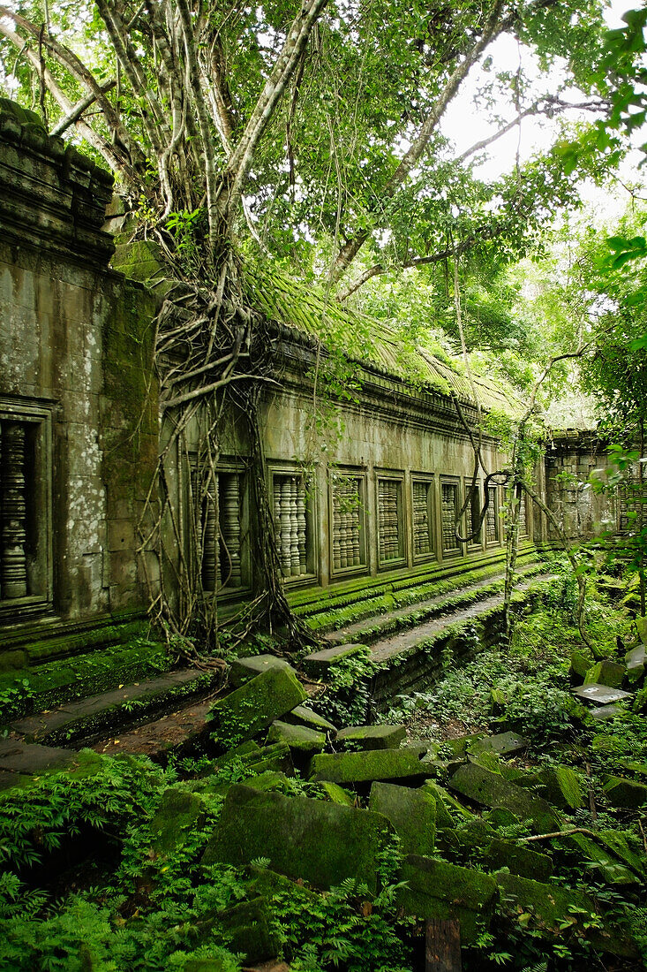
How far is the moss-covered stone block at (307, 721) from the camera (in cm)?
411.7
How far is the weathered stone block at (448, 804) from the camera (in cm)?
328.1
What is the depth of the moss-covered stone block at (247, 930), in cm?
184.0
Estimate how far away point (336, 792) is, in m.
2.971
